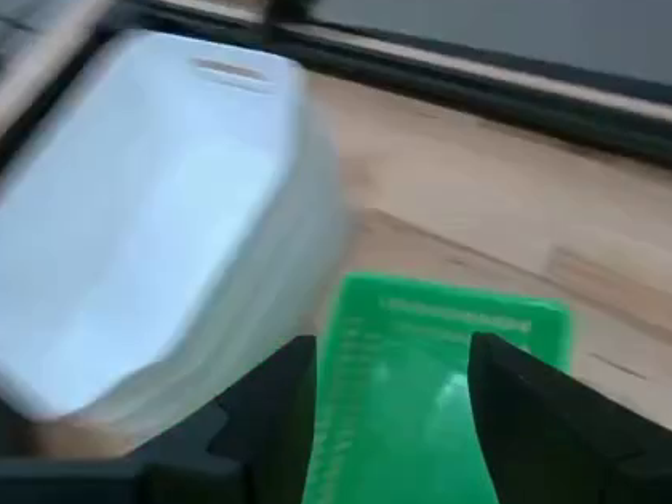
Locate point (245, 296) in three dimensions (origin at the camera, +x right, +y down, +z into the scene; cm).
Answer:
(-4.7, 2.4, 27.3)

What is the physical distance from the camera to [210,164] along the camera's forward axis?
0.371 meters

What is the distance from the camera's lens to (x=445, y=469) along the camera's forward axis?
26.8cm

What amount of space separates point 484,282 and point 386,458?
12.0 cm

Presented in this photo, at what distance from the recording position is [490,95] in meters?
0.367

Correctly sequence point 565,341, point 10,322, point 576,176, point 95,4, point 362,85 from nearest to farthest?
point 565,341
point 10,322
point 576,176
point 362,85
point 95,4

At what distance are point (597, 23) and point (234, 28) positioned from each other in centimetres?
31.6

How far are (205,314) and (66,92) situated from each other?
0.440 metres

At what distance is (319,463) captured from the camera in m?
0.268

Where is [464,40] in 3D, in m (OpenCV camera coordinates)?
(0.103, -0.168, 0.413)

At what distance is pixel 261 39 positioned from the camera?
46.6 centimetres

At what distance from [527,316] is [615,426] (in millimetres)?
188

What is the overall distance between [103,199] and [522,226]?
26.9 centimetres

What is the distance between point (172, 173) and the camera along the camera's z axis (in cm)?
37.2

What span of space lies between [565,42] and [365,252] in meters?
0.219

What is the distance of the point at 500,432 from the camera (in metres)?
0.087

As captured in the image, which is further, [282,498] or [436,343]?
[436,343]

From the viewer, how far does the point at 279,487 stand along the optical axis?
73 millimetres

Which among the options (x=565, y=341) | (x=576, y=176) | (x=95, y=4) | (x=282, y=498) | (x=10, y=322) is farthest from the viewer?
(x=95, y=4)

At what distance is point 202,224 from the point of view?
352 mm

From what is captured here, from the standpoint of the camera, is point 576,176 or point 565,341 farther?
point 576,176

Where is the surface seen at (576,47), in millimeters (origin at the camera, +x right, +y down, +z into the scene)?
(177, -150, 379)

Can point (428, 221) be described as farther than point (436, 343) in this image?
Yes
